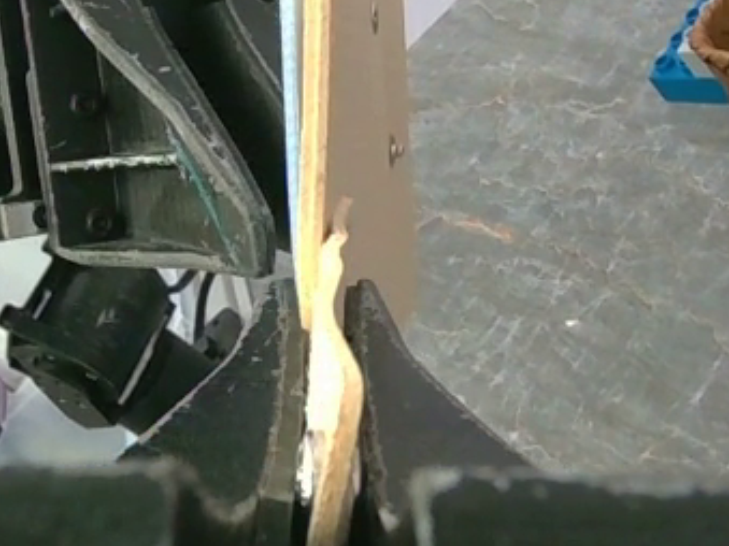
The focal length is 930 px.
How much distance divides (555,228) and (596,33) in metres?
0.154

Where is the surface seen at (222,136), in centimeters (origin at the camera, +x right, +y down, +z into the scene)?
(-2.9, -2.8, 18.4)

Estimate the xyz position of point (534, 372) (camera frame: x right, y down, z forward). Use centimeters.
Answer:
(7.7, 4.5, 43.3)

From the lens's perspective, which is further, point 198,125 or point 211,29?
point 211,29

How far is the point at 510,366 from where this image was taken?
17.57 inches

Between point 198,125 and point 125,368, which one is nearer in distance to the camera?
point 198,125

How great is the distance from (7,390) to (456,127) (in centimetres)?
51.0

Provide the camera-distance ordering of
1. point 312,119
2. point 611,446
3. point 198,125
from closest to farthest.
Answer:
point 312,119 < point 198,125 < point 611,446

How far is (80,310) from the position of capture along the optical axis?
1.626 feet

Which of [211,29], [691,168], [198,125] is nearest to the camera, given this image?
[198,125]

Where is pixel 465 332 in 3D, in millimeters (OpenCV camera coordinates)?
(51, 29, 483)

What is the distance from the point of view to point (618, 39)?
21.31 inches

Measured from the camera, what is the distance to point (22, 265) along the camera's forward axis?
49.5 cm

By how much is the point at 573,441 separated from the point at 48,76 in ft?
0.873

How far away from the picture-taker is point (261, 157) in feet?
0.685

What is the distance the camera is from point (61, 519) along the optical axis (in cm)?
3.4

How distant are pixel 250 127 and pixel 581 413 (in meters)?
0.240

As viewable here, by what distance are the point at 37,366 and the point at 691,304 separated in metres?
0.327

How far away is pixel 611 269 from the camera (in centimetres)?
43.6

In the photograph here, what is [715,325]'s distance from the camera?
379mm

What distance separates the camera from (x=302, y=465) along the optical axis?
8.2 cm

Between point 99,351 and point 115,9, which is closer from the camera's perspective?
point 115,9

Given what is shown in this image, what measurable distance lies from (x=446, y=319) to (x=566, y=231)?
7.9 centimetres
